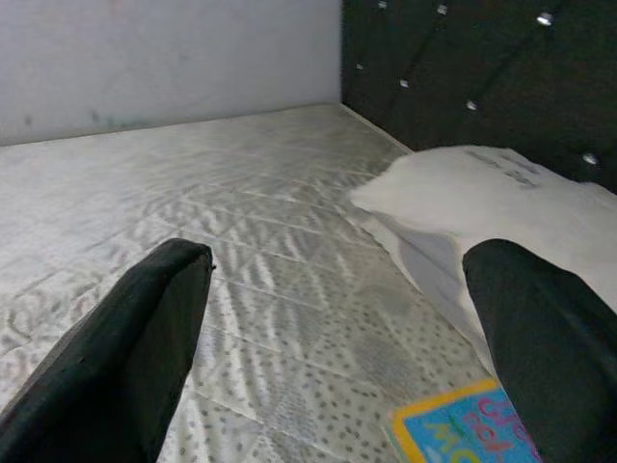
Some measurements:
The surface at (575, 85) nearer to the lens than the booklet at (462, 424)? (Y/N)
N

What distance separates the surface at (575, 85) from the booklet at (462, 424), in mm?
About 541 mm, straight-line.

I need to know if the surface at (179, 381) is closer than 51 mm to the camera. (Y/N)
N

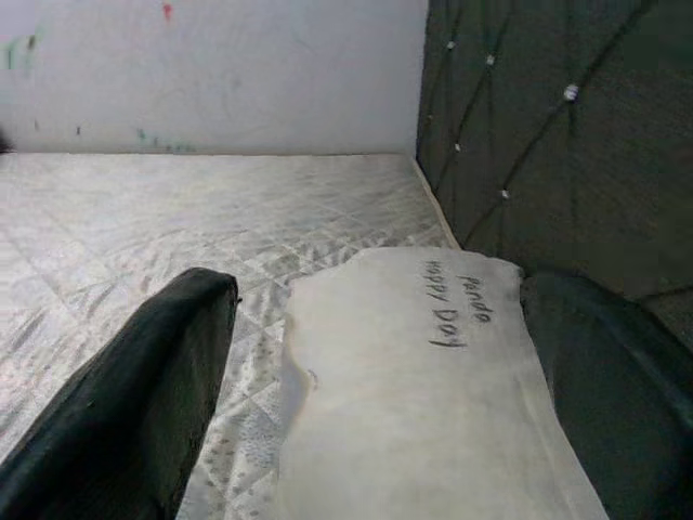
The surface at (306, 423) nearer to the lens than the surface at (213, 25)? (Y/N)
Y

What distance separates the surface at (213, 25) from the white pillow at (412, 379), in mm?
About 1148 mm, straight-line.

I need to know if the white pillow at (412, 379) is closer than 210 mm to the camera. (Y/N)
N

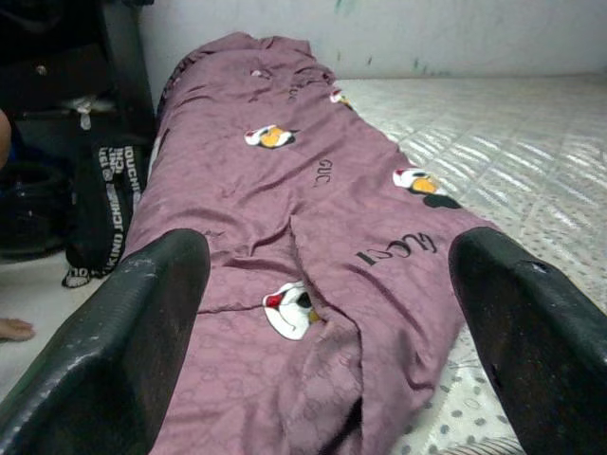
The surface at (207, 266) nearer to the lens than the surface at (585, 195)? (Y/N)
Y

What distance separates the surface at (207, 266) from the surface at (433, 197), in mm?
About 486 mm, straight-line.

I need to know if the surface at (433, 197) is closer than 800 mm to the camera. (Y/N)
Y

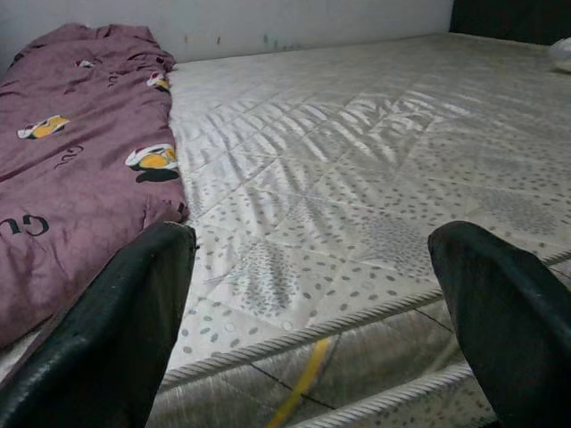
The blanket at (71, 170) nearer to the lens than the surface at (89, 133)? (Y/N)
Y

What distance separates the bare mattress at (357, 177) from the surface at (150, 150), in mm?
About 326 mm, straight-line.

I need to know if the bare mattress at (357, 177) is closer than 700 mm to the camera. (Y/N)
Y

